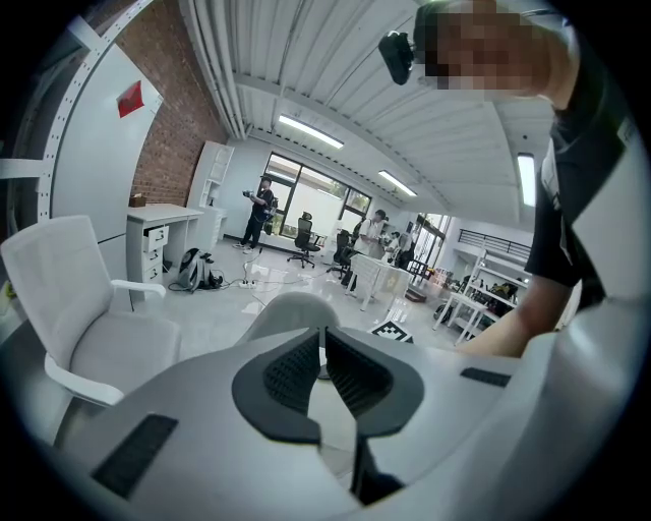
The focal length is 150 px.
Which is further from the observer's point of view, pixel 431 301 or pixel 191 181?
pixel 431 301

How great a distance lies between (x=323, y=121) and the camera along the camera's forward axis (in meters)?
2.203

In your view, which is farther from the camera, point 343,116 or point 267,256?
point 267,256

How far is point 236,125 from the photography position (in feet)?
7.247

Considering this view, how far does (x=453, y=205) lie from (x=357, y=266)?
11.257 feet

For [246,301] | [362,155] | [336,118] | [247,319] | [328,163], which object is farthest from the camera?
[328,163]

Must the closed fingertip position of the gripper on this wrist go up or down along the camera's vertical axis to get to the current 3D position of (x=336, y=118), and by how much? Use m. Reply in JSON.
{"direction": "up", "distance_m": 2.161}

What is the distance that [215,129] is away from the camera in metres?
1.986

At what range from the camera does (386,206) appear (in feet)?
15.534

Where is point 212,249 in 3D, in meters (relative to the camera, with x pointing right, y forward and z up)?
(-2.061, 2.486, 0.117)

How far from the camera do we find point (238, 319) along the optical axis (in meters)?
1.268

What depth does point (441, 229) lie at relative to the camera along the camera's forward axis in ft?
15.092

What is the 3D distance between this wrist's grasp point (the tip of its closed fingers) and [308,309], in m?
0.486

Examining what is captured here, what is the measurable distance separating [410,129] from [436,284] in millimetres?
5433

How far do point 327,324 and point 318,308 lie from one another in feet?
0.218

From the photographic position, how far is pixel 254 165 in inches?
127.47

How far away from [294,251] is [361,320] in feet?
8.976

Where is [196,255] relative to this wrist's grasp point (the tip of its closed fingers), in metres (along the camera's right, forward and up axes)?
(-1.294, 1.194, 0.055)

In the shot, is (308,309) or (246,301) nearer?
(308,309)

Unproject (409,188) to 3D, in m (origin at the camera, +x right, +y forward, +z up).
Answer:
(1.920, 3.002, 1.505)

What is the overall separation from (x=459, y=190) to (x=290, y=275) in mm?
3985

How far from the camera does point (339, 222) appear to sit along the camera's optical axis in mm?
4187

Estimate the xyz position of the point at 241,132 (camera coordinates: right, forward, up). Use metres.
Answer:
(-1.698, 2.456, 2.571)

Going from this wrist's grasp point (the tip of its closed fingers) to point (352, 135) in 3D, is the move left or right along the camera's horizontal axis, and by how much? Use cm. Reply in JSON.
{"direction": "right", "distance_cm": 47.6}

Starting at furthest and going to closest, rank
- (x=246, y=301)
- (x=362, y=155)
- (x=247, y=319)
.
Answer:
(x=362, y=155) → (x=246, y=301) → (x=247, y=319)

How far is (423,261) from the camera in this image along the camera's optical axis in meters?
4.893

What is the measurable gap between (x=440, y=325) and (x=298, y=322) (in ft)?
10.884
